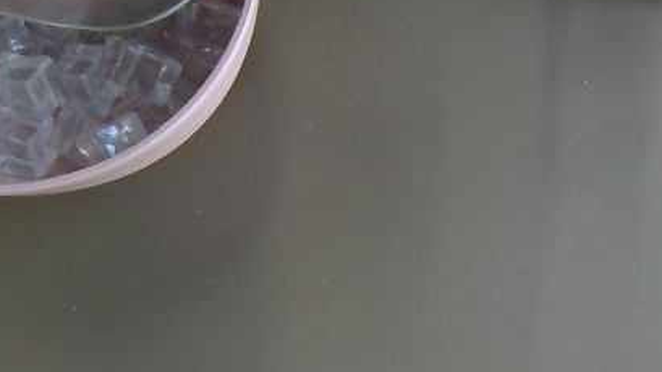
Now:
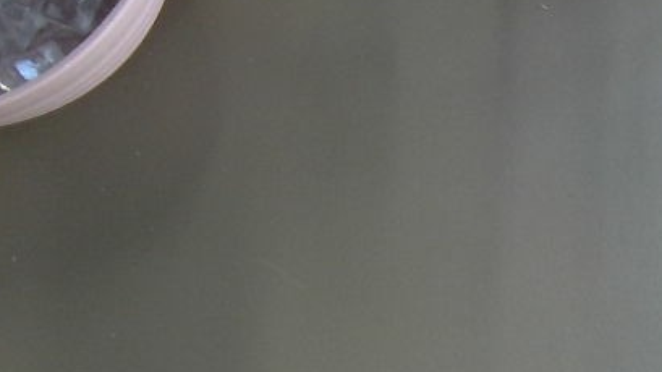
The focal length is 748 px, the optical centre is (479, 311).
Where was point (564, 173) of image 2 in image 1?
[601, 241]
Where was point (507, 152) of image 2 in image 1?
[548, 219]
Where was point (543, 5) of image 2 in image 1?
[585, 82]
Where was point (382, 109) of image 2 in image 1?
[432, 175]
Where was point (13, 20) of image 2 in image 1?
[97, 90]
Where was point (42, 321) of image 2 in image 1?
[102, 368]
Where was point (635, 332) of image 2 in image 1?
out of view
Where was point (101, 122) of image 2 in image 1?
[165, 180]
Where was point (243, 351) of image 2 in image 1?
out of view
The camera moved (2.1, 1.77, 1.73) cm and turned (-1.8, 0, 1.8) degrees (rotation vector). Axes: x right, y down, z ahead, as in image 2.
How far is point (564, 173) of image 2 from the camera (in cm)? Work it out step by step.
Match in image 1: (601, 241)
Lens distortion: small
With the camera's turn undone = (601, 241) rotated by (1.8, 0, -1.8) degrees = (599, 213)
Shift in y = 213 − 173 = 40 px
Pixels from centre = 213 − 311 = -98 px
Depth = (focal length × move down − pixels from centre × move ahead) / shift = (748 × 1.77 − (-98) × 1.73) / 40 = (1323.96 − (-169.54)) / 40 = 1493.5 / 40 = 37.3 cm
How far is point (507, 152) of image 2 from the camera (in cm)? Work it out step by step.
Match in image 1: (548, 219)
Lens distortion: small
With the camera's turn undone = (548, 219) rotated by (1.8, 0, -1.8) degrees = (545, 193)
Shift in y = 193 − 152 = 41 px
Pixels from centre = 193 − 311 = -118 px
Depth = (focal length × move down − pixels from centre × move ahead) / shift = (748 × 1.77 − (-118) × 1.73) / 41 = (1323.96 − (-204.14)) / 41 = 1528.1 / 41 = 37.3 cm
